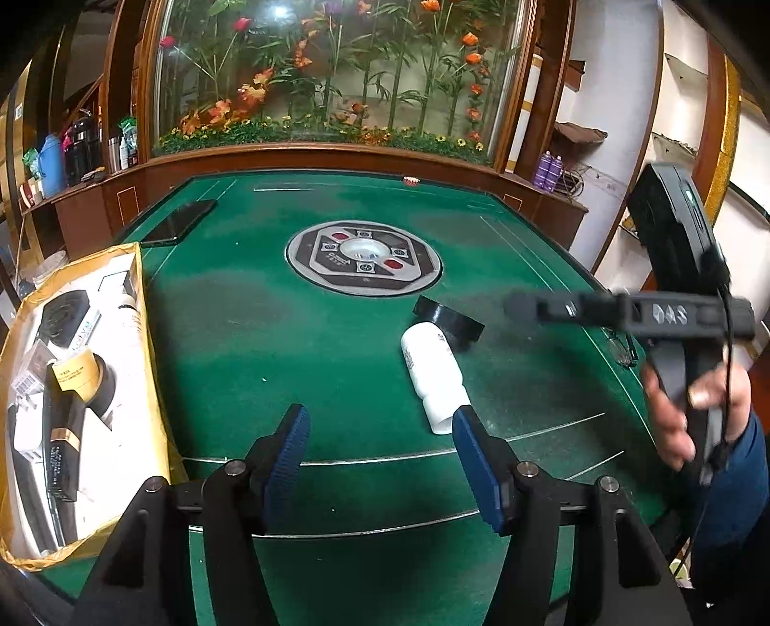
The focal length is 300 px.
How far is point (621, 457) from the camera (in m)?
0.183
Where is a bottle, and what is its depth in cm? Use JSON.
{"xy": [436, 378], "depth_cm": 19.0}
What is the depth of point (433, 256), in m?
0.379
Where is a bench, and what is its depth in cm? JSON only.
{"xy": [289, 347], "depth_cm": 22.7}
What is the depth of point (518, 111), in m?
1.068
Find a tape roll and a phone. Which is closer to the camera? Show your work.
Tape roll: at (450, 320), depth ≈ 22.5 cm
Phone: at (178, 222), depth ≈ 35.7 cm
Comparison: 22.5 < 35.7
Answer: tape roll
